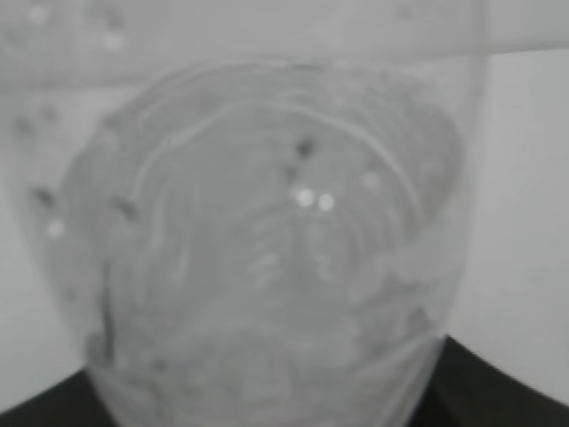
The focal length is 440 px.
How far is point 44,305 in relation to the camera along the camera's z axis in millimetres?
254

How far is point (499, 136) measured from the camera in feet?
1.059

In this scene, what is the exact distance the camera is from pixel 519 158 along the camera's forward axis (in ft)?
0.991

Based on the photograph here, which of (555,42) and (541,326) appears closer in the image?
(541,326)

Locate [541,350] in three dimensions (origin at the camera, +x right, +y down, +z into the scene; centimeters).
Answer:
(11.7, 7.1, 20.2)

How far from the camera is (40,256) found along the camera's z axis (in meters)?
0.280

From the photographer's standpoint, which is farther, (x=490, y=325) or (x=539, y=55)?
(x=539, y=55)

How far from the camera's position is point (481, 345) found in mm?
207

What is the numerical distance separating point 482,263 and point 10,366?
0.841 ft

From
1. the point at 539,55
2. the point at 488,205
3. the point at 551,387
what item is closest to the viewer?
the point at 551,387

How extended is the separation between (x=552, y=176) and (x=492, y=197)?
45mm

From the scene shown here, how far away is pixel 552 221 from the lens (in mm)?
258

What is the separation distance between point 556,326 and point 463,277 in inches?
1.84

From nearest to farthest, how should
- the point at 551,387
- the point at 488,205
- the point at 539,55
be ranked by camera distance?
the point at 551,387, the point at 488,205, the point at 539,55

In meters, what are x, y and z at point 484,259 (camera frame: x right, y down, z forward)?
(0.110, 0.034, 0.244)

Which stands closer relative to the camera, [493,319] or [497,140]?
[493,319]

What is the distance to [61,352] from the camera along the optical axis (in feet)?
0.754

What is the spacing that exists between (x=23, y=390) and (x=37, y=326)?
0.123ft

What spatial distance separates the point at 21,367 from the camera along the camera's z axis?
0.226 m

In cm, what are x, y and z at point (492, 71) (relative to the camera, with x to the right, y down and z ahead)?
(18.3, -11.1, 39.1)

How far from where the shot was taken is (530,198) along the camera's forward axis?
27.4cm

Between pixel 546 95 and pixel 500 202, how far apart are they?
13.9 cm

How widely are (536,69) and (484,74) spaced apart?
0.148 ft
